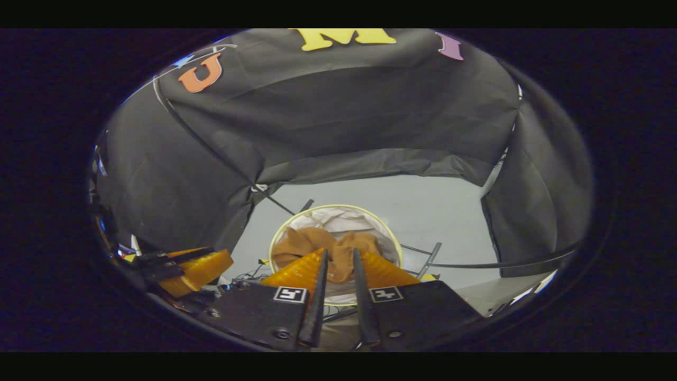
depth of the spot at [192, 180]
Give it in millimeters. Its depth is about 657 mm.
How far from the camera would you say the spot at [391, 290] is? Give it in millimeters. I'd estimate 79 mm.
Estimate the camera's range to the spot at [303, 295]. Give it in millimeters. The camera is 79 mm from the spot at [303, 295].
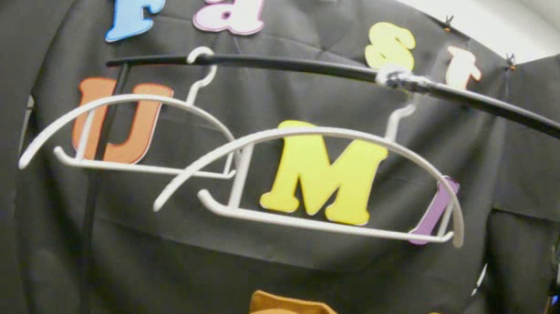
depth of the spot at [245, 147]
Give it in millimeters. Its depth is about 197 mm.
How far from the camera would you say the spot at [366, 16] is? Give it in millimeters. I'd estimate 810 mm.
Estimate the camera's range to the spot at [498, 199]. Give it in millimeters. The camera is 782 mm from the spot at [498, 199].
